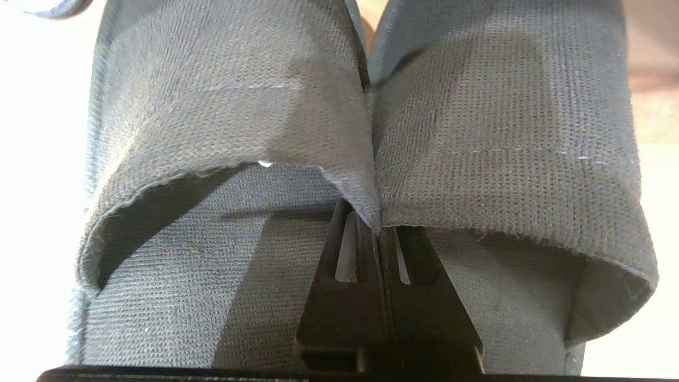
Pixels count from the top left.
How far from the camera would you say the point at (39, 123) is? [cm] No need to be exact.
37

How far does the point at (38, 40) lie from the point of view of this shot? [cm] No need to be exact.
30

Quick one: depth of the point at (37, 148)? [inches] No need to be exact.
15

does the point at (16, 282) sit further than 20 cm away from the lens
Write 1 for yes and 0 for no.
1

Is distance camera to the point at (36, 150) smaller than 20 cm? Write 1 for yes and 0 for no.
0

